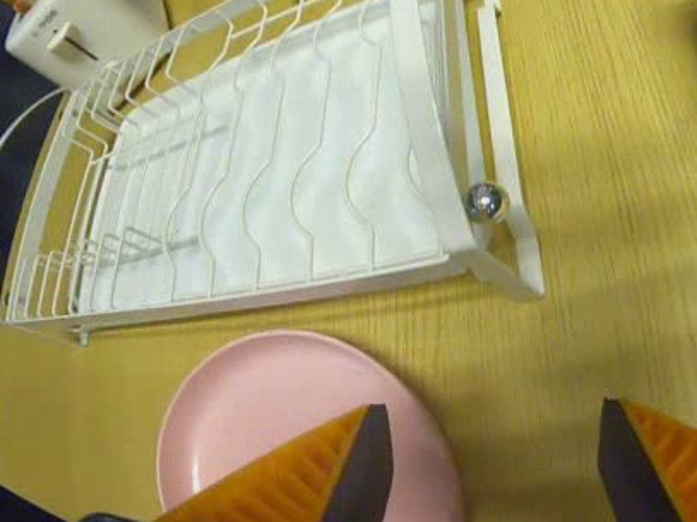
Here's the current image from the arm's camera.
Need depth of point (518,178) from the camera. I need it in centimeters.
About 27.5 centimeters.
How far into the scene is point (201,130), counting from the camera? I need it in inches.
It's 17.1 inches away.
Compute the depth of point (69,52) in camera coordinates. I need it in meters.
Roughly 0.476 meters.
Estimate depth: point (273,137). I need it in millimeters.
Estimated at 384 millimeters.
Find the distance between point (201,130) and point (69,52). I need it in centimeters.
~20.3 centimeters
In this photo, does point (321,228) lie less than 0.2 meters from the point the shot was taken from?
No
